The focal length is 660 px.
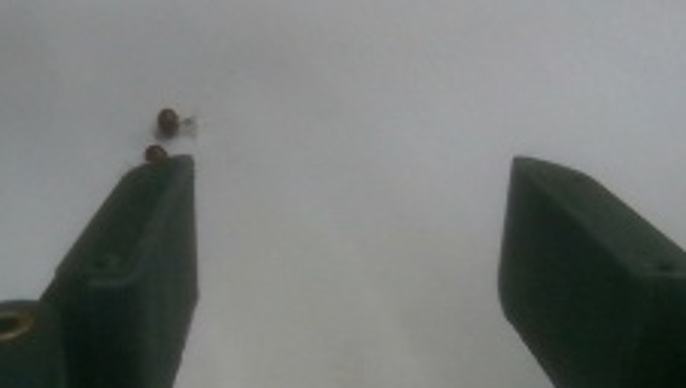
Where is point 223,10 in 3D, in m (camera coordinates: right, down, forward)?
(-0.062, -0.094, 0.331)

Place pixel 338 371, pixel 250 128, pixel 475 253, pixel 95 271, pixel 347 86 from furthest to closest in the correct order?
pixel 347 86 → pixel 250 128 → pixel 475 253 → pixel 338 371 → pixel 95 271

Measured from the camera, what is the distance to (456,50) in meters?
0.33

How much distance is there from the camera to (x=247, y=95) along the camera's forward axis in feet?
0.95

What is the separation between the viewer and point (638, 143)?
11.85 inches

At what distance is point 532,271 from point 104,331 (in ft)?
0.18

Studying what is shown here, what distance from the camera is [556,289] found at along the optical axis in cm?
8.6

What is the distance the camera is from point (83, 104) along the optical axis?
27.3 cm

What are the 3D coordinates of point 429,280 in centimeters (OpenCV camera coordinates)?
(3.0, 3.0, 23.7)

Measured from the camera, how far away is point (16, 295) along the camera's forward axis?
21.1 centimetres

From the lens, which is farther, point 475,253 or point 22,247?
point 475,253

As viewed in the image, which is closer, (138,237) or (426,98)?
(138,237)

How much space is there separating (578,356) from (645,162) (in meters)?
0.24

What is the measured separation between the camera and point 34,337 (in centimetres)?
6.5

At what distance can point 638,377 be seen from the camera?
0.242 ft

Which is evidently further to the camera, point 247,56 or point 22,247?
point 247,56

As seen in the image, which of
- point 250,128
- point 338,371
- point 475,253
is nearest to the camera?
point 338,371

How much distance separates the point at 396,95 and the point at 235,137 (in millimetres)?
79

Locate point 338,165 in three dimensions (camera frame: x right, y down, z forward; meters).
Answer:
(-0.002, -0.012, 0.269)

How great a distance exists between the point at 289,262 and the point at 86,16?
17.4 cm

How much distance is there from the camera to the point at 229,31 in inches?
12.54

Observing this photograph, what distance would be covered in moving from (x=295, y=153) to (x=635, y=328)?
20.6 cm

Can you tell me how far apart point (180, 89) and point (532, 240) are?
0.22m
